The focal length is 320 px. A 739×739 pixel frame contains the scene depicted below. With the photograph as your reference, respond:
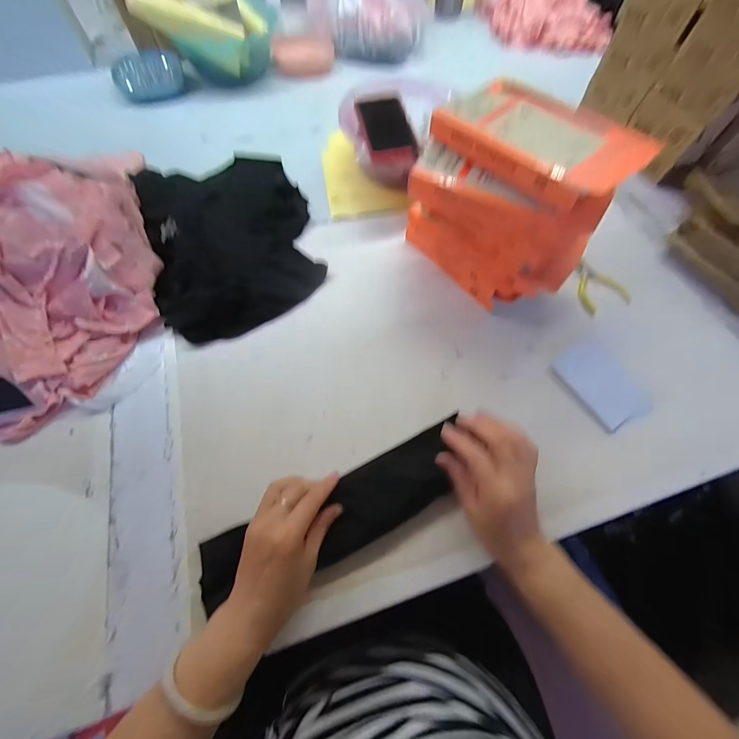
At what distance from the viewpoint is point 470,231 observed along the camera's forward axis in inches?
16.36

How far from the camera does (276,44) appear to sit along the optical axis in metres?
0.768

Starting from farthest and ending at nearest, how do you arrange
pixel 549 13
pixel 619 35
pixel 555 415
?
pixel 549 13 → pixel 619 35 → pixel 555 415

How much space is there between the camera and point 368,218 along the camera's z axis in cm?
55.6

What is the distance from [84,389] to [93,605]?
24.3cm

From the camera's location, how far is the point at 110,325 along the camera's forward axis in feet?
1.404

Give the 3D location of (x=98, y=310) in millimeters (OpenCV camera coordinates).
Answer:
(-357, -78, 420)

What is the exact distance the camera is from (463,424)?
34.0 cm

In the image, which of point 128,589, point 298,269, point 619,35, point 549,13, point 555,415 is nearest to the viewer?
point 128,589

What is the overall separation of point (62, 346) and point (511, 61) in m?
1.228

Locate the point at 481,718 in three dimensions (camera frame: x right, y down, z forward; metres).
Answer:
(0.104, 0.325, 0.296)

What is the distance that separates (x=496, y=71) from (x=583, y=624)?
4.008 ft

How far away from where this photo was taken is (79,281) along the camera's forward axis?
411 millimetres

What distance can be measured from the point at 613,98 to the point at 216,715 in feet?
3.487

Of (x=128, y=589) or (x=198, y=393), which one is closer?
(x=128, y=589)

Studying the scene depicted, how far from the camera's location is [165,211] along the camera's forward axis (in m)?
0.514

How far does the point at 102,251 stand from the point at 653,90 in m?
0.939

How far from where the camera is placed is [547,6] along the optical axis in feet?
2.764

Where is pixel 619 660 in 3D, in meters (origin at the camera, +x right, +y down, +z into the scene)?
(0.201, 0.234, 0.256)

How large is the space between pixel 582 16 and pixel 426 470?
4.069 feet

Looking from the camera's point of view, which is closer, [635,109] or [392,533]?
[392,533]

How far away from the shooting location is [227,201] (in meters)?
0.541

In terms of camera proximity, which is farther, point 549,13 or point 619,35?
point 549,13
